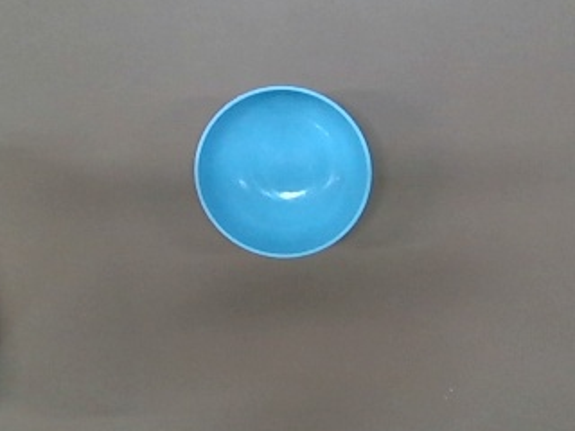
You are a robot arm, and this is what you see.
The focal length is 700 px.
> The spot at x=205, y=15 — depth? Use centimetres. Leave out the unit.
54.5
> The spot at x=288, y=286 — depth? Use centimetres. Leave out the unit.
60.7
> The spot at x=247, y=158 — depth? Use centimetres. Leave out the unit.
56.4
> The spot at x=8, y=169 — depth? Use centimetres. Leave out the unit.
59.6
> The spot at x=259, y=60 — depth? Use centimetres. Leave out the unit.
55.2
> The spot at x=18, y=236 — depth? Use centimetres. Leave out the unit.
61.3
